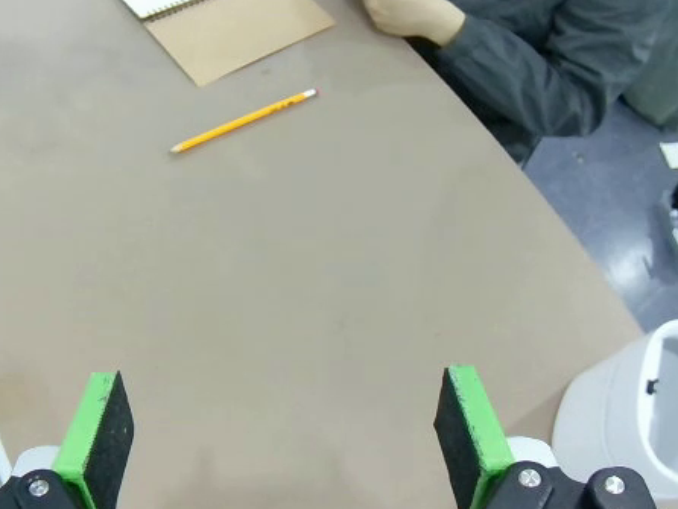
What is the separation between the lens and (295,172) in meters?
0.557

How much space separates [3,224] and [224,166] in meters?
0.236

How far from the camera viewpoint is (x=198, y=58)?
23.91 inches

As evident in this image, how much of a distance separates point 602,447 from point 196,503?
32.4 centimetres

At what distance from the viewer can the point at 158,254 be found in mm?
495

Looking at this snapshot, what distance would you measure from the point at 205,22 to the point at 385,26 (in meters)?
0.226

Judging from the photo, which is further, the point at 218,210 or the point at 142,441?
the point at 218,210

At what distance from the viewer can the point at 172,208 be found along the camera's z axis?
517mm

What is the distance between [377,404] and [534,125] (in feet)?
1.362

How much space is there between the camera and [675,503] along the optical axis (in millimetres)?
451

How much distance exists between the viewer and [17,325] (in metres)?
0.441

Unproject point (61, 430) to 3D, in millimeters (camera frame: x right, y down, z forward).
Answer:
(-231, 152, 409)

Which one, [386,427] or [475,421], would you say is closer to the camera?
[475,421]

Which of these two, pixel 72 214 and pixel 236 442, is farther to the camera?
pixel 72 214

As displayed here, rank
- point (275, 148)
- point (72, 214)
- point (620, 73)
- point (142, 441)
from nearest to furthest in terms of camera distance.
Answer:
point (142, 441)
point (72, 214)
point (275, 148)
point (620, 73)

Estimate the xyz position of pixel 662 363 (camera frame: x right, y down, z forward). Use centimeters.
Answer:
(29.0, 9.9, 43.0)

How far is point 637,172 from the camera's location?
186.9 centimetres

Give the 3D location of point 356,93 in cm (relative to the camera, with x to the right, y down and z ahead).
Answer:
(2.2, -18.5, 61.8)

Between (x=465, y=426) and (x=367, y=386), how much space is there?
366mm

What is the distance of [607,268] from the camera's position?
1.665 meters

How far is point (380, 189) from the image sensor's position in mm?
563

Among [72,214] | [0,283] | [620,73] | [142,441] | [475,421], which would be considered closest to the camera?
[475,421]

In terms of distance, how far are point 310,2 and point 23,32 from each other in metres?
0.388
